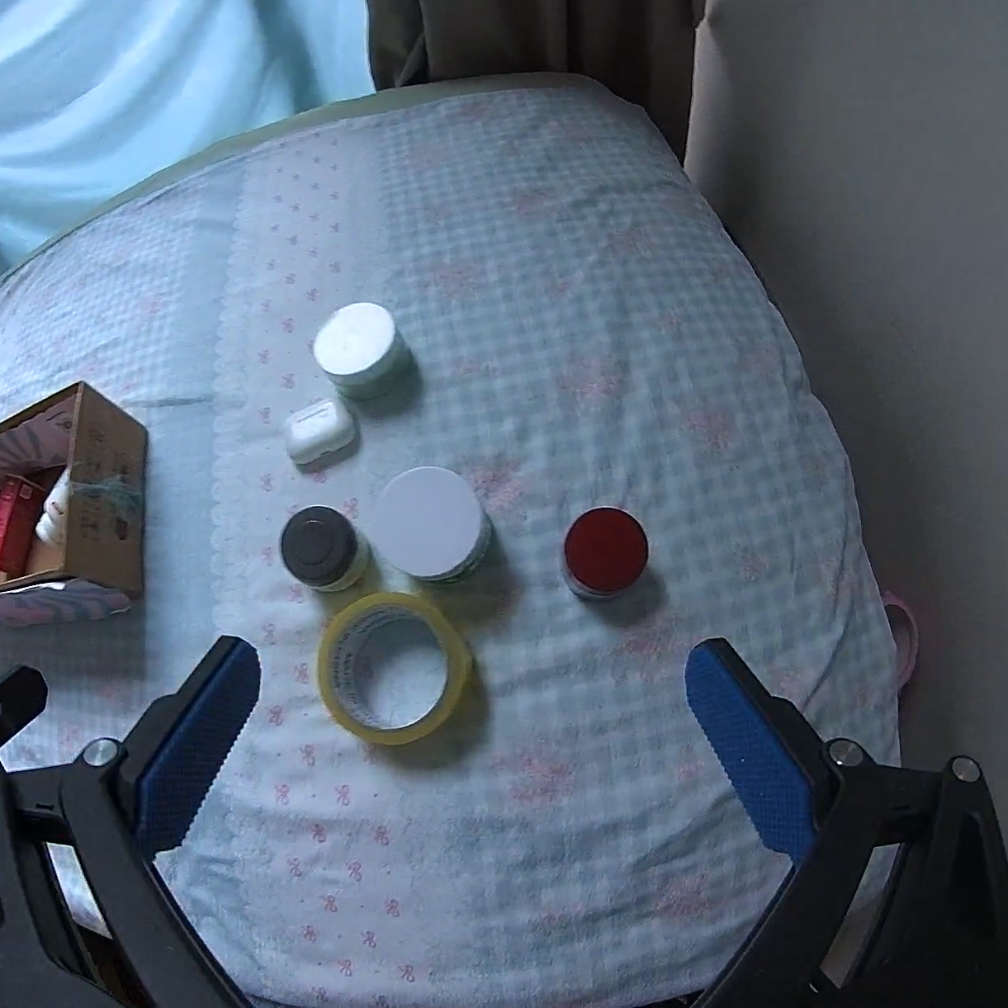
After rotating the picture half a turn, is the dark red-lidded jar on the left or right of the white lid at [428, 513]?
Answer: left
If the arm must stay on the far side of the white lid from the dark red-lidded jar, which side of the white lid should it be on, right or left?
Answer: left
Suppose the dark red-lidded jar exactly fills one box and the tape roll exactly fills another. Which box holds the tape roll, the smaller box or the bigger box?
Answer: the bigger box
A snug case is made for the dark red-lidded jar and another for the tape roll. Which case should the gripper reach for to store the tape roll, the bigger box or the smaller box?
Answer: the bigger box
